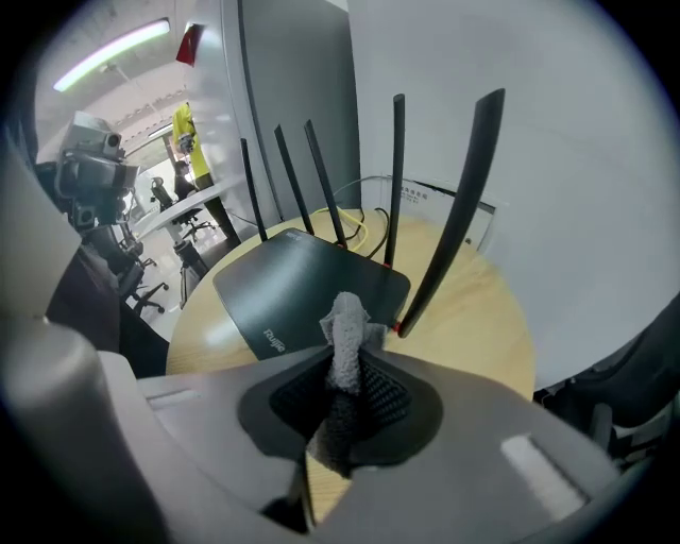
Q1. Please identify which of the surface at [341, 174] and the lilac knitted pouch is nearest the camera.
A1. Not in the image.

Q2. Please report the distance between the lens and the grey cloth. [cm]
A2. About 9.5 cm.

